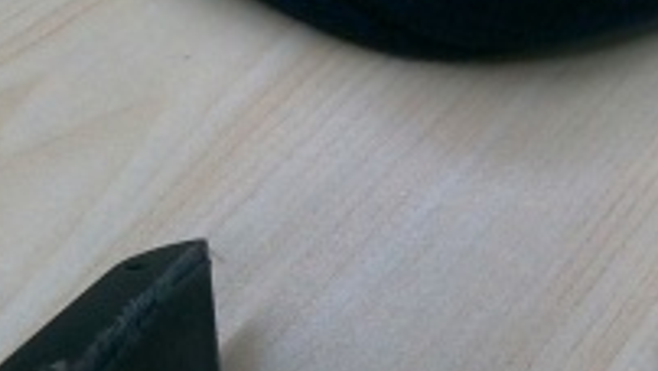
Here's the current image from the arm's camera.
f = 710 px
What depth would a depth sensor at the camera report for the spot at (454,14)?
About 13.0 centimetres.
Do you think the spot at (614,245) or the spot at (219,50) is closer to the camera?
The spot at (614,245).
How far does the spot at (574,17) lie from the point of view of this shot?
About 12.7 centimetres.
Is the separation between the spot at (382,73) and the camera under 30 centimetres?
Yes.
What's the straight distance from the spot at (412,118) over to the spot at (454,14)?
About 2.1 centimetres.
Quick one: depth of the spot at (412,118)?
About 12.9 centimetres.
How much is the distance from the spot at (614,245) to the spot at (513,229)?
About 1.7 centimetres.
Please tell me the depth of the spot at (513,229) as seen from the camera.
About 11.5 centimetres.
